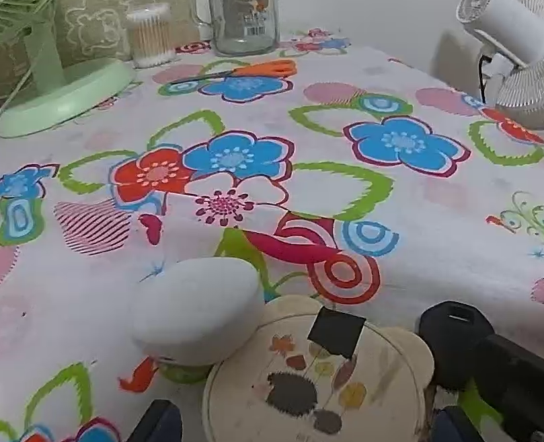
**Given the point at (173, 79) and the point at (166, 156), return the one closer to the camera. Use a full sentence.**
Weighing the point at (173, 79) against the point at (166, 156) for camera distance, the nearer is the point at (166, 156).

**Is the point at (16, 129) or the point at (330, 255) the nearer one? Use a full sentence.**
Of the point at (16, 129) and the point at (330, 255), the lower depth value goes to the point at (330, 255).

**how far between the point at (173, 79) and the point at (330, 255)
Use inches. Use a full sentence.**
Going straight from the point at (173, 79) to the point at (330, 255) covers 12.7 in.

**How far back from the lens is the point at (320, 253), in inches? Use a full sentence.**
Relative to the camera, the point at (320, 253) sits at a depth of 6.8 in.

**In three-dimensional space, how far apart are the point at (320, 253) and the point at (460, 248), in inches? Use a full sentence.**
As the crow flies, the point at (320, 253) to the point at (460, 248) is 2.7 in.

**Along the viewing direction, how far away is the point at (179, 391), in inches? Use a full sentence.**
In camera coordinates, the point at (179, 391) has a depth of 5.5 in.

**distance from camera to the point at (460, 248), in inches? Use a full sentence.**
Relative to the camera, the point at (460, 248) sits at a depth of 7.2 in.

